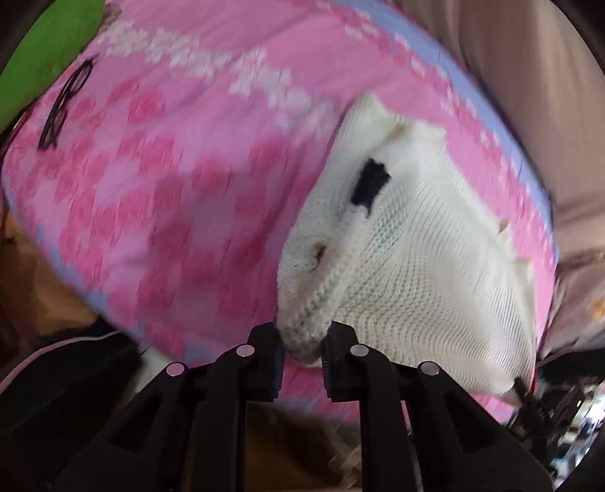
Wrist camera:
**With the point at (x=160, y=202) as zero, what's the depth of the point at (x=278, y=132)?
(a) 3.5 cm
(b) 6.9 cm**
(a) 3.5 cm

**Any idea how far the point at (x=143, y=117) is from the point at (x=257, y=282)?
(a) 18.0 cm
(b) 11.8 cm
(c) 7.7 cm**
(a) 18.0 cm

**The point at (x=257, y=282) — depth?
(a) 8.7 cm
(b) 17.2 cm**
(b) 17.2 cm

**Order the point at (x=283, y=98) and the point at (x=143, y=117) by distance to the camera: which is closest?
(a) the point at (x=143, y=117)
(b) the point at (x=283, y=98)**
(a) the point at (x=143, y=117)

